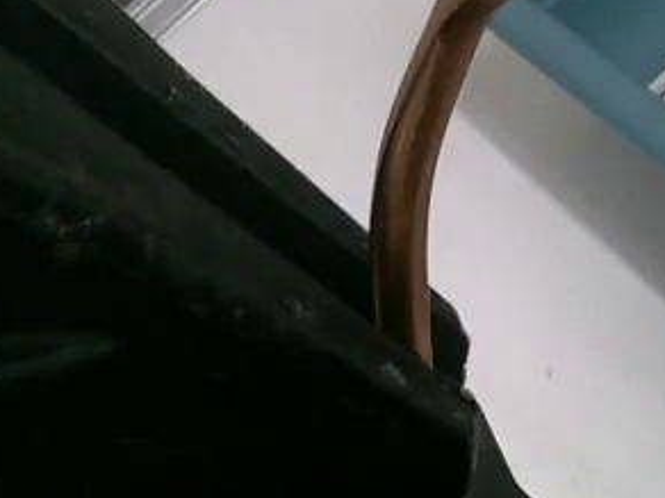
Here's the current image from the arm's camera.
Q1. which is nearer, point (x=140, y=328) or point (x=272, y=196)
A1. Looks like point (x=140, y=328).

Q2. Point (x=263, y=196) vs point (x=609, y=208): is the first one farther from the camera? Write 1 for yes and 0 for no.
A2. 0

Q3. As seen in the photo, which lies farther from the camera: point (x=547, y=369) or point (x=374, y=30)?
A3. Farther: point (x=374, y=30)

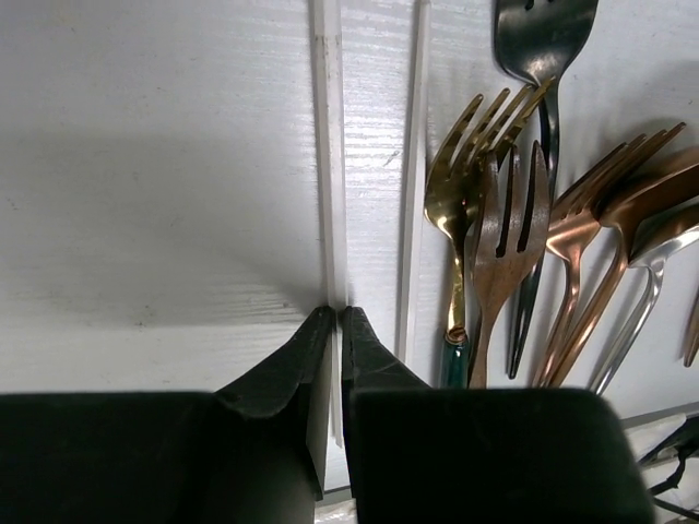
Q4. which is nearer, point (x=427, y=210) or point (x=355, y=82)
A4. Looks like point (x=355, y=82).

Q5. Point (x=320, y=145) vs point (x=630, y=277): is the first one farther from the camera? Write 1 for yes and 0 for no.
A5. 0

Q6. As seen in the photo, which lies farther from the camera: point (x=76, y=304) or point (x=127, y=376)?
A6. Farther: point (x=127, y=376)

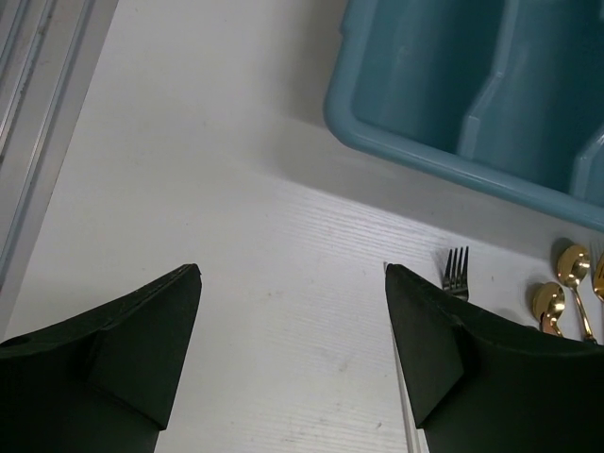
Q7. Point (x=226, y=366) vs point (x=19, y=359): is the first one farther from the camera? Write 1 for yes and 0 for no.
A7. 1

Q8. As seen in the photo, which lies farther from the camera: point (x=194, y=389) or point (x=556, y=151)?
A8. Farther: point (x=556, y=151)

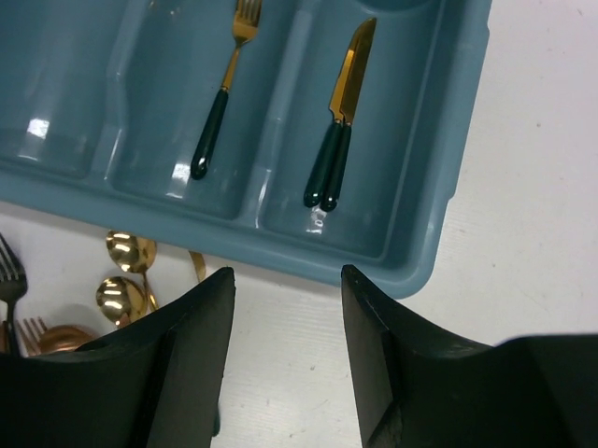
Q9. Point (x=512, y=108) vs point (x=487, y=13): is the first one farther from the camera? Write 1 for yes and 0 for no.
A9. 1

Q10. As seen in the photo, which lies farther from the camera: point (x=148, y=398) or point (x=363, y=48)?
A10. Farther: point (x=363, y=48)

